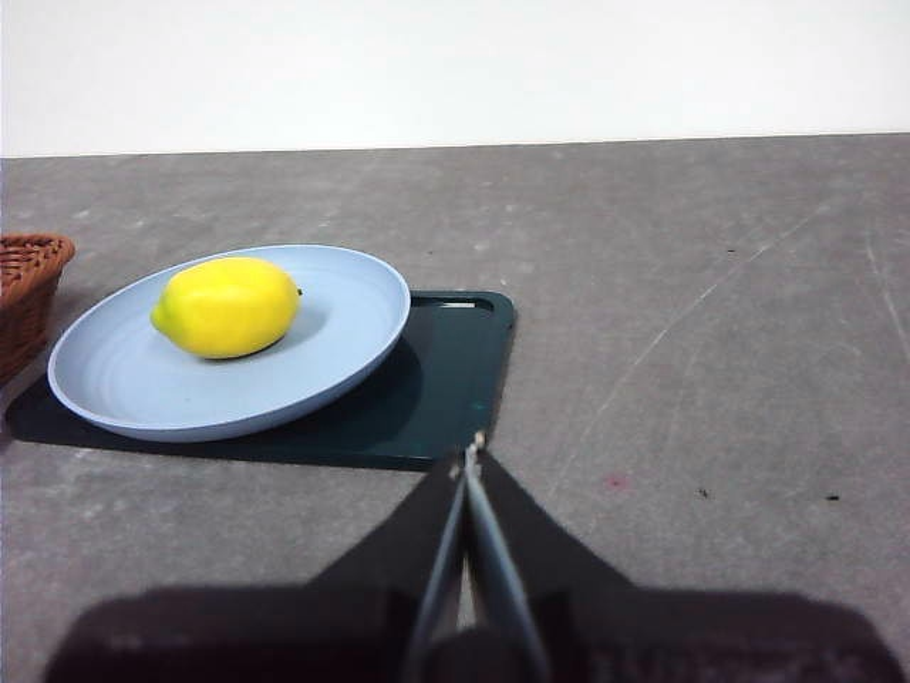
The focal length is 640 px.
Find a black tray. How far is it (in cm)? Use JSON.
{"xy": [424, 401], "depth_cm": 33.8}
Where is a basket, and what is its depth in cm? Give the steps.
Location: (33, 259)
Endpoints: (37, 234), (37, 353)
Size in the image = 353 - 234 = 119 px
True size ~ 7.6 cm
Depth = focal length * true size / size in the image = 640 * 7.6 / 119 = 40.9 cm
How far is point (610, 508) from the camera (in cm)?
27.5
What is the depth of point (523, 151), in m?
0.706
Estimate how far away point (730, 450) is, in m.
0.299
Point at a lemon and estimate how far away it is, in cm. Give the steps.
Location: (229, 306)
Endpoints: (225, 258), (225, 357)
Size in the image = 357 - 258 = 99 px
True size ~ 5.6 cm
Depth = focal length * true size / size in the image = 640 * 5.6 / 99 = 36.2 cm
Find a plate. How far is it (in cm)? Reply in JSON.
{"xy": [118, 373], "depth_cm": 36.2}
